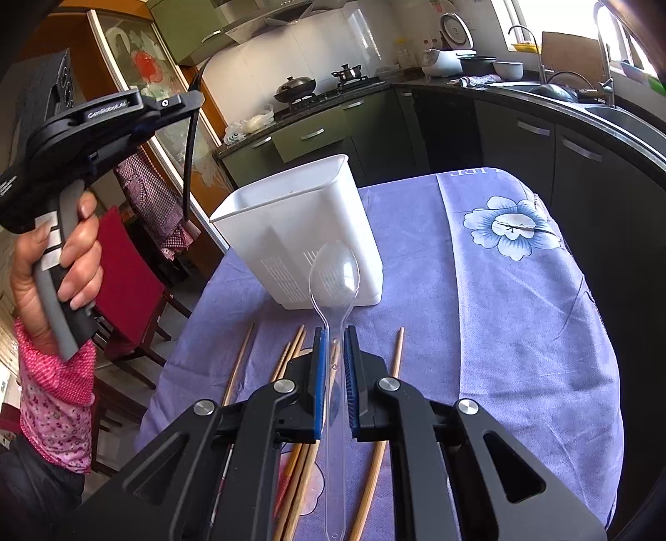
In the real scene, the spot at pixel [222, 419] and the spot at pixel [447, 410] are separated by 2.9 in, point to point.
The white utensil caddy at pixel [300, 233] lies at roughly 8.7 in from the camera.
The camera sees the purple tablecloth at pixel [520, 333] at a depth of 7.5 in.
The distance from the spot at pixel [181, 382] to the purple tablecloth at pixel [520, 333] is 17.1 in.
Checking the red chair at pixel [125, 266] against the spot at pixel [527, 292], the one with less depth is the spot at pixel [527, 292].
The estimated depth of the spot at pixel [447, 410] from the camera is 2.7 in.
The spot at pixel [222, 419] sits 2.7 in from the camera.
